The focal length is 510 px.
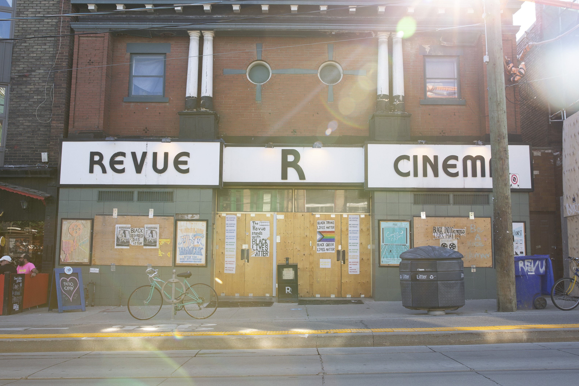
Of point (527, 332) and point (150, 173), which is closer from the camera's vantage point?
point (527, 332)

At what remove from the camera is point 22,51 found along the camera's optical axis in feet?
53.0

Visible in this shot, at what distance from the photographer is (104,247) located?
594 inches

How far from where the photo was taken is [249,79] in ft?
53.7

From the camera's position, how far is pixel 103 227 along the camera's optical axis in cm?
1518

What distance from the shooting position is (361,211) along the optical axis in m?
15.9

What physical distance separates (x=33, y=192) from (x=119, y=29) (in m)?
5.67

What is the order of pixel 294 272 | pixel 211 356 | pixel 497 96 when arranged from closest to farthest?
pixel 211 356, pixel 497 96, pixel 294 272

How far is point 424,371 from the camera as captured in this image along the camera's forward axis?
24.4ft

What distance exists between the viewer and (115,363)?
8.41m

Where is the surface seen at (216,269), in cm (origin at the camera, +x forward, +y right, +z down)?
(1555, -223, 231)

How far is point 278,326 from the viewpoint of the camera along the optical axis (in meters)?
10.5

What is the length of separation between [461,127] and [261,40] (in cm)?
700

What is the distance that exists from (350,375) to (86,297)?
33.6 feet

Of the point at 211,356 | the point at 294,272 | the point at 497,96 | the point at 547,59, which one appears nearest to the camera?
the point at 211,356

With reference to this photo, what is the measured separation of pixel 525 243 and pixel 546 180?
3.44 metres

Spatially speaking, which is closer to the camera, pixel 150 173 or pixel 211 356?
pixel 211 356

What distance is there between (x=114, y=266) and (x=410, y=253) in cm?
855

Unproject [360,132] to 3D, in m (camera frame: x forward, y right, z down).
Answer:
(16.16, 2.27, -1.91)

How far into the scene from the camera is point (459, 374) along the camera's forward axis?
7183 mm

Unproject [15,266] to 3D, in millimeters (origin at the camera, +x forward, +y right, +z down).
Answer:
(15047, -8033, 2152)

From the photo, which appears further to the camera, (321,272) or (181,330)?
(321,272)

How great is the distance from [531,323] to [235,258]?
8.45 meters
